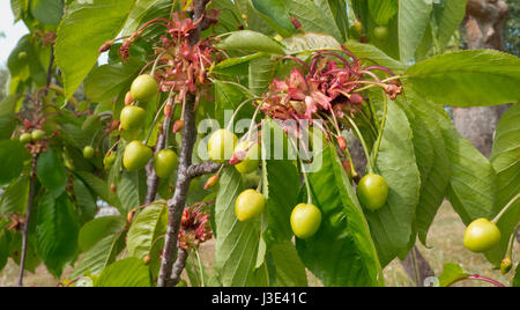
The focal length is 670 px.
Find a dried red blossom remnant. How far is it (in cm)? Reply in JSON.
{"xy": [325, 90], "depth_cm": 26.5}
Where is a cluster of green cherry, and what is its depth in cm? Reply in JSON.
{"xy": [251, 197], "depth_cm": 24.3}
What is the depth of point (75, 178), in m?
0.54
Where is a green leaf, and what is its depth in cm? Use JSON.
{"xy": [399, 186], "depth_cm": 25.3}
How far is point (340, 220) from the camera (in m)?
0.25
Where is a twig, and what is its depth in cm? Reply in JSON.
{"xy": [28, 219], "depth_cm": 48.4}
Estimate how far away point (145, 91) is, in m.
0.28
